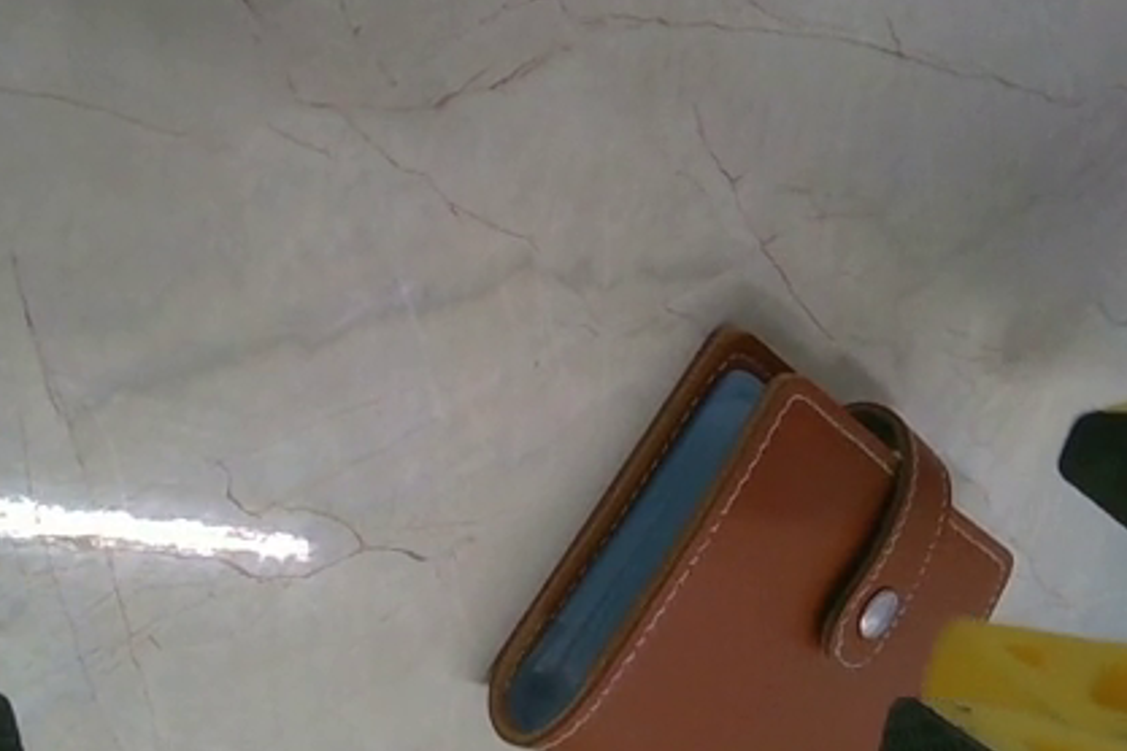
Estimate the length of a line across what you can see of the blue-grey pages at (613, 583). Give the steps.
True size ≈ 6.8 cm
Edges: (519, 726), (753, 375)
Apparent size = sqrt((753 - 519)^2 + (726 - 375)^2) = 422 px
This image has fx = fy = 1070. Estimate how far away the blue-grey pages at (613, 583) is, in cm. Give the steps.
Distance = focal length * true size / apparent size = 1070 * 6.8 / 422 = 17.2 cm
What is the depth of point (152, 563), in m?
0.136
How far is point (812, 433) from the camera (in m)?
0.169
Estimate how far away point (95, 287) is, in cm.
12.0
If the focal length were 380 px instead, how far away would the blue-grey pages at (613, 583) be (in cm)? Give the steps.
Distance = focal length * true size / apparent size = 380 * 6.8 / 422 = 6.1 cm
